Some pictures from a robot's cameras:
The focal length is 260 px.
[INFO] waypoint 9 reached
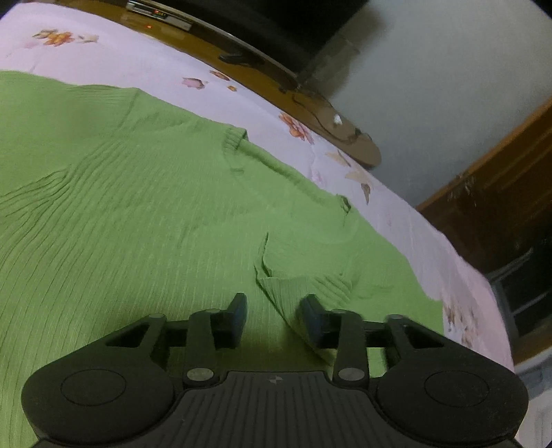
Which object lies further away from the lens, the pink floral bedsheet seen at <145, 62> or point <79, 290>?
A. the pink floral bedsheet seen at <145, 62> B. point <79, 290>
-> A
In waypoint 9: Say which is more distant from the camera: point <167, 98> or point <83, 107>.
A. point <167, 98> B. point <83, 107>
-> A
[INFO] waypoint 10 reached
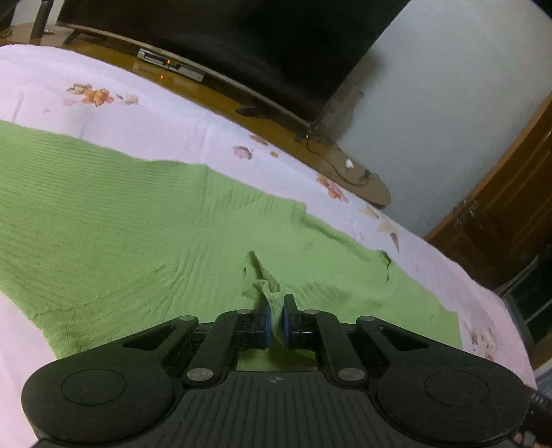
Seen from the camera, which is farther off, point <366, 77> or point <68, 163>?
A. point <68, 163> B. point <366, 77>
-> B
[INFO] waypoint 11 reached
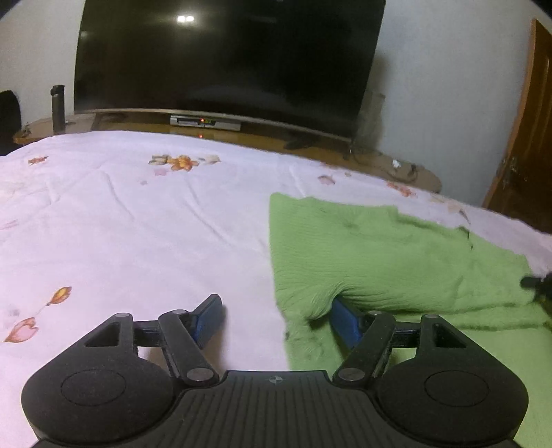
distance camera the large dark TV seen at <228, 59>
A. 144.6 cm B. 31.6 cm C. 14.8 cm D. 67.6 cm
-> D
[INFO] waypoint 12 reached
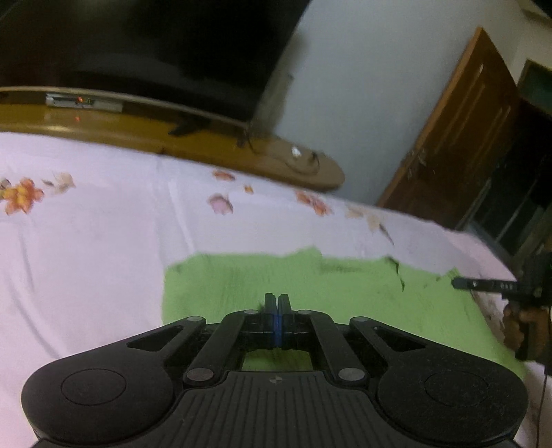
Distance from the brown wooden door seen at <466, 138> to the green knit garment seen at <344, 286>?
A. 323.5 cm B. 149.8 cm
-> B
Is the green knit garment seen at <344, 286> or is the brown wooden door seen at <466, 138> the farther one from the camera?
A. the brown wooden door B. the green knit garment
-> A
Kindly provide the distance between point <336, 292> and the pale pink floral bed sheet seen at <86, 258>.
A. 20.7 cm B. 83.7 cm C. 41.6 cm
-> A
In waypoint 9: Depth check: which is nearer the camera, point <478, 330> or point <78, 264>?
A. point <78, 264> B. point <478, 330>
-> A
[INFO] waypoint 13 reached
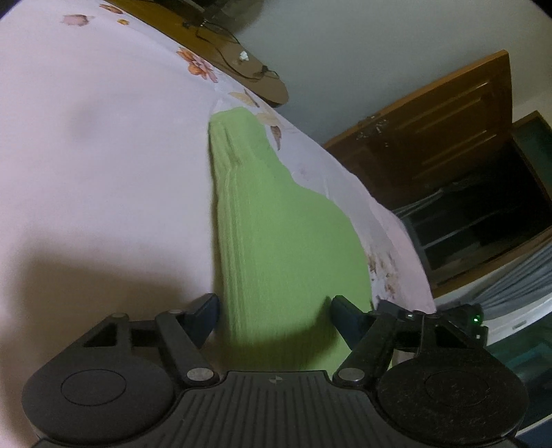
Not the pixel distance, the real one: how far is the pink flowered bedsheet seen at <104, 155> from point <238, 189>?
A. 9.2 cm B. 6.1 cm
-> A
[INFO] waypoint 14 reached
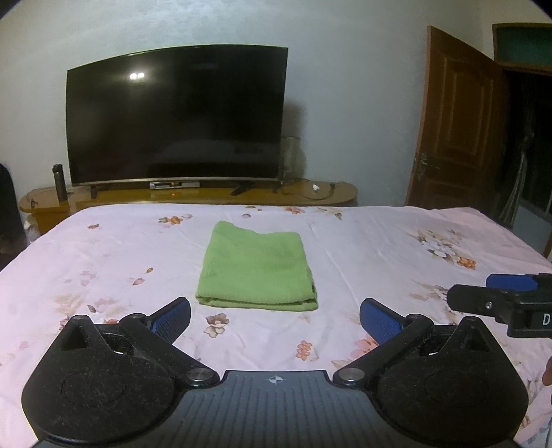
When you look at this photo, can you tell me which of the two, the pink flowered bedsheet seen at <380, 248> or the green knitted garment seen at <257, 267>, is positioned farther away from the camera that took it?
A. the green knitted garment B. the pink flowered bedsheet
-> B
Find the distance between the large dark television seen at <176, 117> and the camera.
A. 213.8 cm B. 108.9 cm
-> B
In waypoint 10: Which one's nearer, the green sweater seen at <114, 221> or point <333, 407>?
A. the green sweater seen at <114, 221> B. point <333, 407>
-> B
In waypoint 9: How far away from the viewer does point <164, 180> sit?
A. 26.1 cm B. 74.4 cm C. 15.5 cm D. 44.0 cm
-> C
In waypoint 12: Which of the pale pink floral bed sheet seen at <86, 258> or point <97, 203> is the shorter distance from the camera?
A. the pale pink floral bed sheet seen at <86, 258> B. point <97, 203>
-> A
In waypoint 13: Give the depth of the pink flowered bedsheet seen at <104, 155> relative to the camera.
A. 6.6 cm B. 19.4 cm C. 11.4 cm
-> C
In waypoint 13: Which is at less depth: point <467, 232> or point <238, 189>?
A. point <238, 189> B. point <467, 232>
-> A
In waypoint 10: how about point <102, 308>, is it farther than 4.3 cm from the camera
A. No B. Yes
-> B
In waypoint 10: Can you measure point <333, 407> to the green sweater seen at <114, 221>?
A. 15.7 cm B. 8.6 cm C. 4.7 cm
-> A
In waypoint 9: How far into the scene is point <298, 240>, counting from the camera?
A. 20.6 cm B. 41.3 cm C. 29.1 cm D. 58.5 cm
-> A
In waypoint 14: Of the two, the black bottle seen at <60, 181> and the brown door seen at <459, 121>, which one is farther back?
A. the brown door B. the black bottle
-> A
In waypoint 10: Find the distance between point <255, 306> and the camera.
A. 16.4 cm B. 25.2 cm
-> A
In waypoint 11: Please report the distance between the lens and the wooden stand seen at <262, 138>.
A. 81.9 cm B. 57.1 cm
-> A
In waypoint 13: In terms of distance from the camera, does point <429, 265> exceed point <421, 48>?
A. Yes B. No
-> A
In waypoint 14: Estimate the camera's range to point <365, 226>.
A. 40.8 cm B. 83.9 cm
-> B
